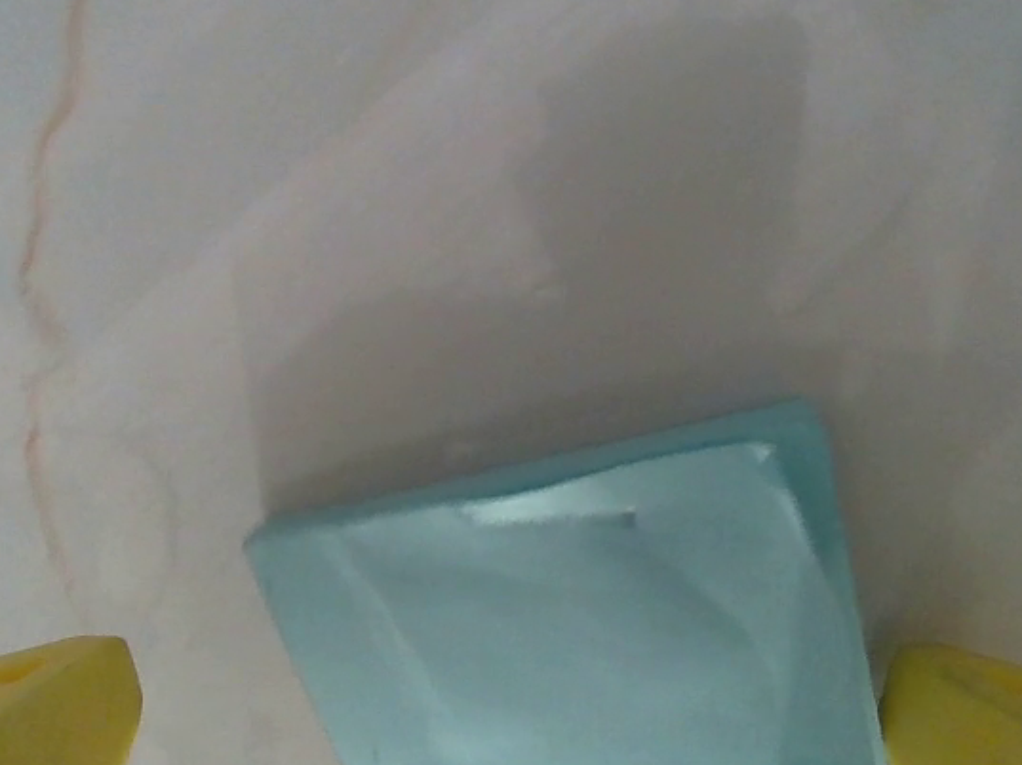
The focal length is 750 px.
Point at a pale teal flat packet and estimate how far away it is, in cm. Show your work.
Location: (579, 676)
Endpoints: (328, 731), (861, 632)
Apparent size = sqrt((861 - 328)**2 + (731 - 632)**2) = 542 px
True size ~ 7.2 cm
Depth = focal length * true size / apparent size = 750 * 7.2 / 542 = 10.0 cm
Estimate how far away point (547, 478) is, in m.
0.09
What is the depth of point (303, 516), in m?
0.10
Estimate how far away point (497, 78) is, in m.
0.08
